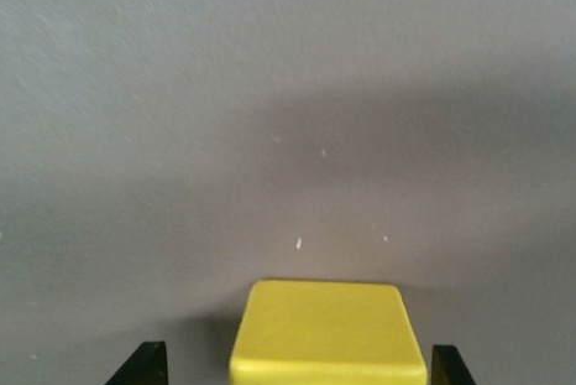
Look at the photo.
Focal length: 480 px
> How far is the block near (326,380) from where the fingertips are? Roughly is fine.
I'd put it at 2in.
